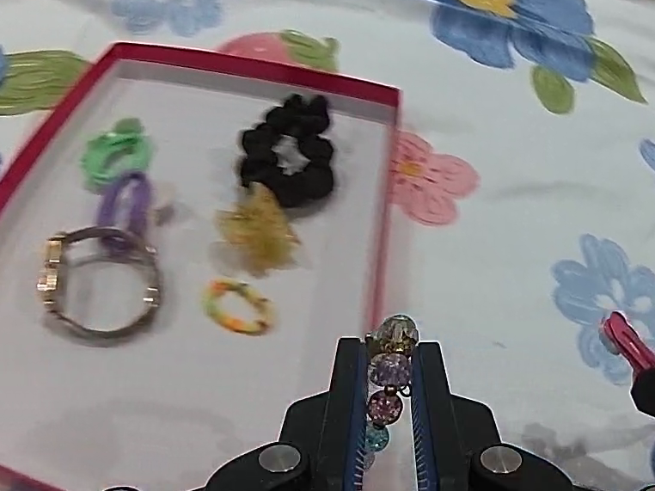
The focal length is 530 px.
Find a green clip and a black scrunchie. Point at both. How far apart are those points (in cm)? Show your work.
Green clip: at (117, 151), depth ≈ 28.8 cm
Black scrunchie: at (298, 120), depth ≈ 31.2 cm
Offset across the image ≈ 11.1 cm
Depth offset = 31.2 - 28.8 = 2.4 cm
Straight-line distance = √(offset across the image² + depth offset²) = √(11.1² + 2.4²) = 11.4 cm
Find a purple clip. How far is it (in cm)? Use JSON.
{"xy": [141, 198], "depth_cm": 26.3}
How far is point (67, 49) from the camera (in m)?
0.333
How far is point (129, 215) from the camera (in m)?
0.257
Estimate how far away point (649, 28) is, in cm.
60.3
